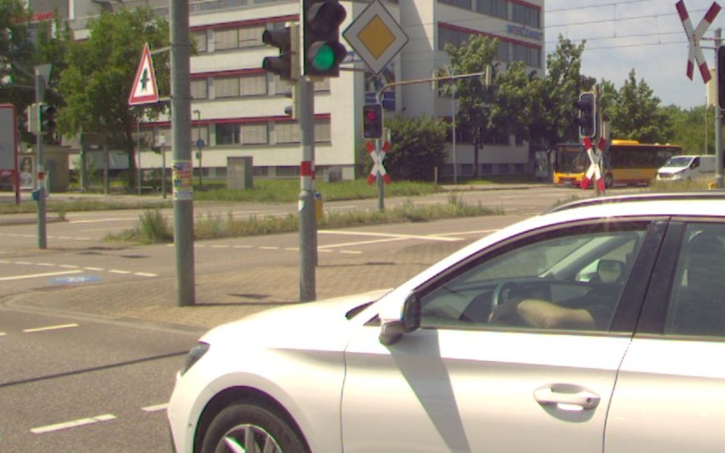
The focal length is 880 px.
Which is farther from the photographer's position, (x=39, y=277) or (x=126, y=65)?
(x=126, y=65)

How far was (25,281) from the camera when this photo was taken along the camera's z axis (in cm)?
1391

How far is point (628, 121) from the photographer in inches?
2775

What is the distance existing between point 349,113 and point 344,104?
633 millimetres

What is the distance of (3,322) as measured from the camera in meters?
10.2

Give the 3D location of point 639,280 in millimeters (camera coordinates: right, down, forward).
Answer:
(927, 175, 2844)

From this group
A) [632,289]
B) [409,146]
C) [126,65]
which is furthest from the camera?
[409,146]

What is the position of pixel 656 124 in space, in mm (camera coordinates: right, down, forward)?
(24323, -8080, 69705)

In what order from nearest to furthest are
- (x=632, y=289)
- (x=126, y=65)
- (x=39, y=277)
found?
(x=632, y=289), (x=39, y=277), (x=126, y=65)

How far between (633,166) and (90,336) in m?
51.6

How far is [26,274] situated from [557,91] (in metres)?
53.4

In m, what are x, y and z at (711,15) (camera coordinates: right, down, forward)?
(5.40, -3.14, 12.85)

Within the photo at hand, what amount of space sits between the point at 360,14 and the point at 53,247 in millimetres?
12586

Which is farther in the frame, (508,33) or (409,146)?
(508,33)

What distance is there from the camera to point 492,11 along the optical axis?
66532 mm

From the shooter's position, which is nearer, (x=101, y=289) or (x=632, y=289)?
(x=632, y=289)

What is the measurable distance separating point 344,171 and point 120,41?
15.2 m

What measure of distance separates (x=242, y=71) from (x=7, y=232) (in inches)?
1521

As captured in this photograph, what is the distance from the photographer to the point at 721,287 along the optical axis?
108 inches

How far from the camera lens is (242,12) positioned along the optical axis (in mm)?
61270

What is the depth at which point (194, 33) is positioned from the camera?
2118 inches

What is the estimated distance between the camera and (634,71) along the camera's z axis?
7064 centimetres

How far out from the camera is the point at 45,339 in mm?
8976
